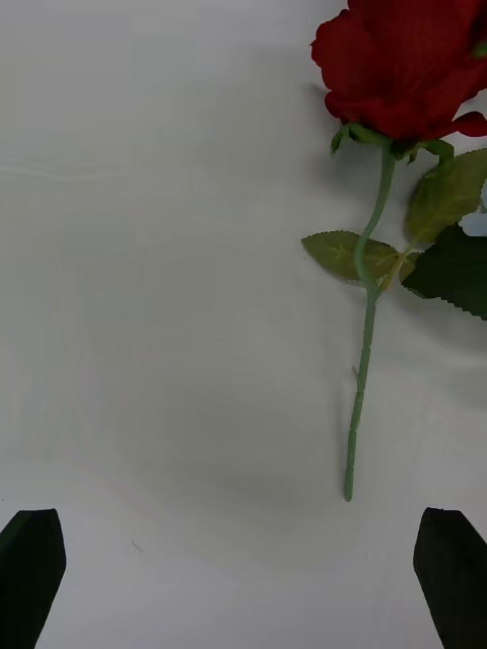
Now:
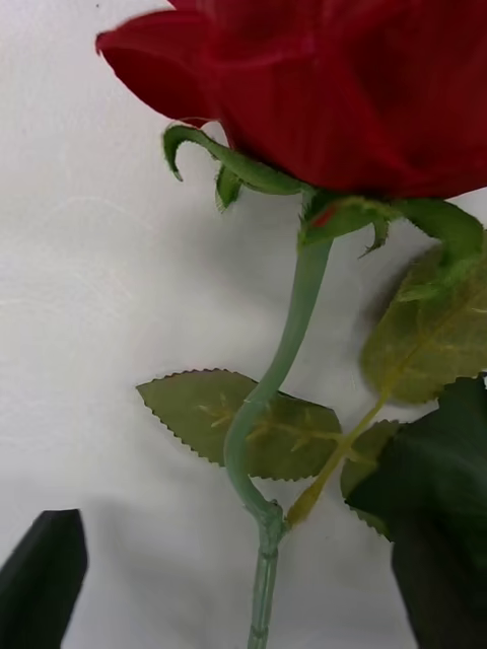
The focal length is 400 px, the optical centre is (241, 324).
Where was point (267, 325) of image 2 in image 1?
[355, 211]
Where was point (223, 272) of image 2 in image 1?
[333, 186]
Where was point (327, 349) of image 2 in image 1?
[385, 220]
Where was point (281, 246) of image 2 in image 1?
[360, 170]
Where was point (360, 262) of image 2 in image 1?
[398, 174]
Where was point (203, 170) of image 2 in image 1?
[321, 135]
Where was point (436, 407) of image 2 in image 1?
[440, 244]
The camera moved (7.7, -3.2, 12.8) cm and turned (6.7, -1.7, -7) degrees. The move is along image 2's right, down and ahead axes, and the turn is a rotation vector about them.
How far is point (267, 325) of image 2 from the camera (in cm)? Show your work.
Same point in image 1: (355, 211)
Lens distortion: small
With the camera's turn undone = (355, 211) rotated by (-6.7, 1.7, 7) degrees = (375, 274)
Parallax in x = 375 - 267 = 108 px
Pixels from centre = 375 - 241 = 134 px
Depth = (focal length * move right - pixels from centre * move ahead) / parallax = (400 * 7.7 - 134 * 12.8) / 108 = (3080 - 1715.2) / 108 = 1364.8 / 108 = 12.6 cm
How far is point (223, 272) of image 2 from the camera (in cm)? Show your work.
Same point in image 1: (333, 186)
Lens distortion: small
With the camera's turn undone = (333, 186) rotated by (-6.7, 1.7, 7) degrees = (356, 248)
Parallax in x = 356 - 223 = 133 px
Pixels from centre = 356 - 241 = 115 px
Depth = (focal length * move right - pixels from centre * move ahead) / parallax = (400 * 7.7 - 115 * 12.8) / 133 = (3080 - 1472) / 133 = 1608 / 133 = 12.1 cm
